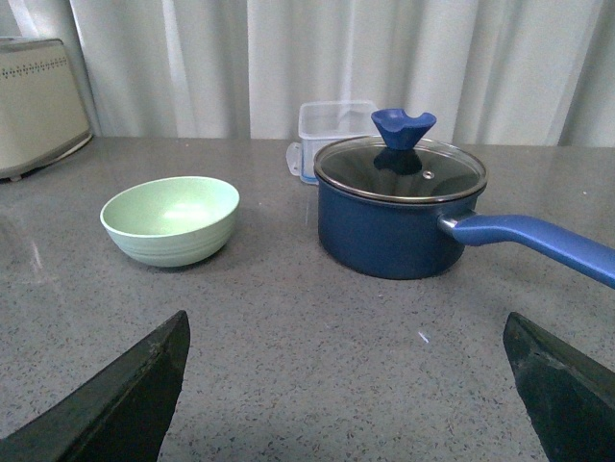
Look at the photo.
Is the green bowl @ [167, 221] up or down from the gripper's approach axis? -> down
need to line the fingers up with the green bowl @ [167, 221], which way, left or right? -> left
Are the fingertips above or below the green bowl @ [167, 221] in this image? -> below
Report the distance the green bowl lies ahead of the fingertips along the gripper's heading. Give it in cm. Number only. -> 31.3
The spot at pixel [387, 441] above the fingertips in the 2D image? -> no
